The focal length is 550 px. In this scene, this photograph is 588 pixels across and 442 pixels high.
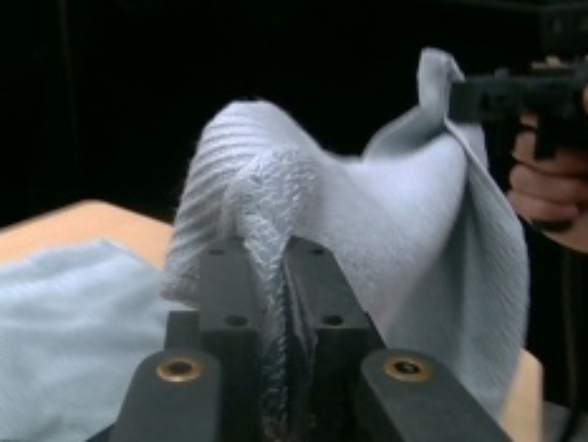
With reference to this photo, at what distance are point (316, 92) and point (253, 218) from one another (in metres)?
1.133

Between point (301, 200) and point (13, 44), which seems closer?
point (301, 200)

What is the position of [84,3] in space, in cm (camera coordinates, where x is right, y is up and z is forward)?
(-53.3, 55.3, 135.2)

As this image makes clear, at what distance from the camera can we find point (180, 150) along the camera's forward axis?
4.523 feet

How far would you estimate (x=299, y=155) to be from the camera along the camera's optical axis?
0.145 metres

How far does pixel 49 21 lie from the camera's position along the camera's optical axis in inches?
52.67

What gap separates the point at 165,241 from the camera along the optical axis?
0.682 meters

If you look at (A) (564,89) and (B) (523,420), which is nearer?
(A) (564,89)

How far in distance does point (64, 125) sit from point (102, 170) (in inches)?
6.20

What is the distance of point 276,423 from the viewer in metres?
0.088

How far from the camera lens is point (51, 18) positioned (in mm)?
1339

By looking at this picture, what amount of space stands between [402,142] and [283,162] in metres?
0.193

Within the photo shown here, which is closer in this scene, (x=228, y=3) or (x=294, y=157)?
(x=294, y=157)

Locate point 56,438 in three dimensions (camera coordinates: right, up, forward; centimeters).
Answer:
(-16.6, -15.2, 35.7)

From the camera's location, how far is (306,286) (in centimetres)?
9.1

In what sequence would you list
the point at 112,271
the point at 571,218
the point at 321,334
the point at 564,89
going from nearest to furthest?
the point at 321,334, the point at 564,89, the point at 571,218, the point at 112,271

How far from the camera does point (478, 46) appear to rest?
3.610ft

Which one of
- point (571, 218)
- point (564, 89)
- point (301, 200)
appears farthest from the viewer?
point (571, 218)

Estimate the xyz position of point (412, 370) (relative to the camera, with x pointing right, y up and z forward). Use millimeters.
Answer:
(15, -19, 73)

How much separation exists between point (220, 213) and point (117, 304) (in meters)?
0.430

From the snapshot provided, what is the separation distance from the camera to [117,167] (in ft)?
4.786

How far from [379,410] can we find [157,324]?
47.5 cm

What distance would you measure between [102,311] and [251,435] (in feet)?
1.550
